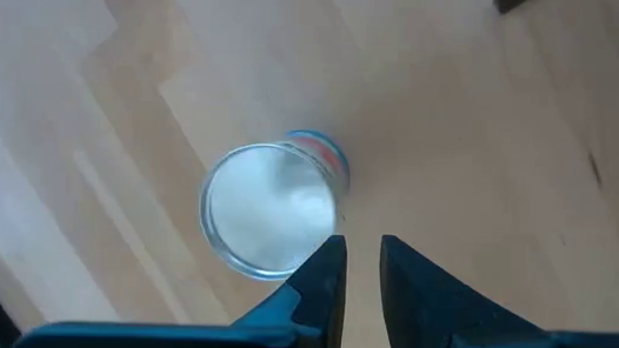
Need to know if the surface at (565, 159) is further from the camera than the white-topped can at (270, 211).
Yep.
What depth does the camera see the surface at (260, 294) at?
0.301 m.
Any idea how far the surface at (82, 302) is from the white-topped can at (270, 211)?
0.250 m.
